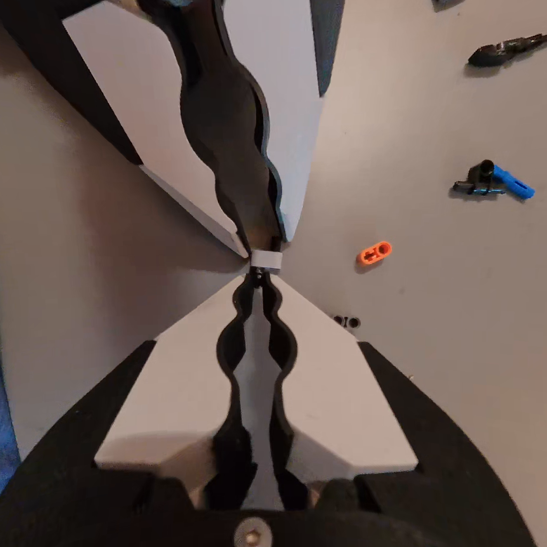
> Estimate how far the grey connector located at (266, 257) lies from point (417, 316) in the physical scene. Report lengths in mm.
82
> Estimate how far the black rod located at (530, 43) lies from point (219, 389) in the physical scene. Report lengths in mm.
211
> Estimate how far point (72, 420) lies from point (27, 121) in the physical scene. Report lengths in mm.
170
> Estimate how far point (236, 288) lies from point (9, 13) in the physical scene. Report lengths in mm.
95
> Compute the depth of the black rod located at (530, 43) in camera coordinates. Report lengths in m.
0.174
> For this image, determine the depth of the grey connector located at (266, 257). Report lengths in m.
0.164
